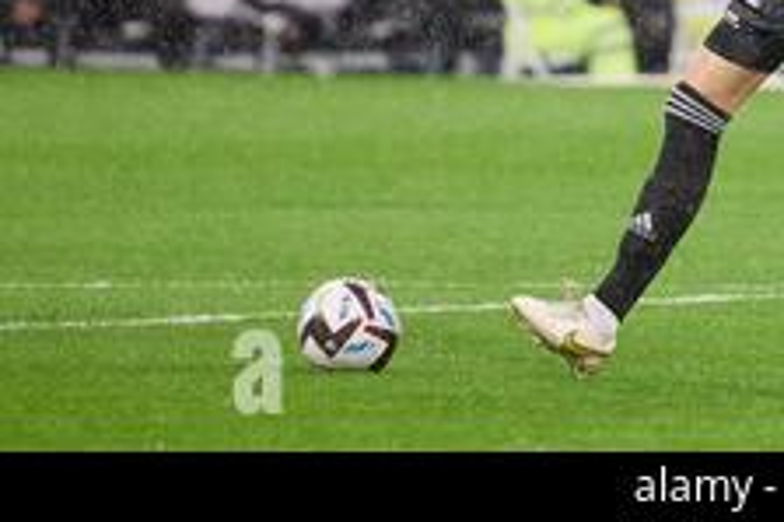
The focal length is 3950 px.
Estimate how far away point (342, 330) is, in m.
12.000
